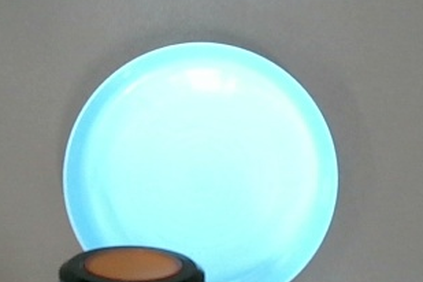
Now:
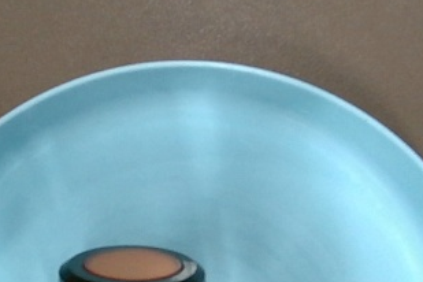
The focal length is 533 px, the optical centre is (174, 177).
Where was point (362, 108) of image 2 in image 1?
[250, 50]
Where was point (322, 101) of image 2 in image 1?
[229, 50]
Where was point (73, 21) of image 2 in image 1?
[115, 42]
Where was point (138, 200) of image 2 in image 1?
[162, 113]
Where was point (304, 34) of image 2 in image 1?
[217, 24]
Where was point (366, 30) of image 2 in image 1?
[243, 16]
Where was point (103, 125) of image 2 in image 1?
[139, 83]
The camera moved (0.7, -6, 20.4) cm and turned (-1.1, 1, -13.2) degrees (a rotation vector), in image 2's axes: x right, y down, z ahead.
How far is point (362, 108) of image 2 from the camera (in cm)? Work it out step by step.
In image 1: (250, 50)
Lens distortion: small
With the camera's turn undone = (250, 50) rotated by (1.1, -1, 13.2) degrees = (269, 59)
Shift in x = 269 − 362 = -93 px
Pixels from centre = 269 − 174 = 95 px
Depth = (focal length × move right − pixels from centre × move ahead) ÷ shift = (533 × 0.7 − 95 × 20.4) ÷ (-93) = (373.1 − 1938) ÷ (-93) = -1564.9 ÷ (-93) = 16.8 cm
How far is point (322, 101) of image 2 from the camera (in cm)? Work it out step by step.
In image 1: (229, 50)
Lens distortion: small
With the camera's turn undone = (229, 50) rotated by (1.1, -1, 13.2) degrees = (249, 54)
Shift in x = 249 − 322 = -73 px
Pixels from centre = 249 − 174 = 75 px
Depth = (focal length × move right − pixels from centre × move ahead) ÷ shift = (533 × 0.7 − 75 × 20.4) ÷ (-73) = (373.1 − 1530) ÷ (-73) = -1156.9 ÷ (-73) = 15.8 cm
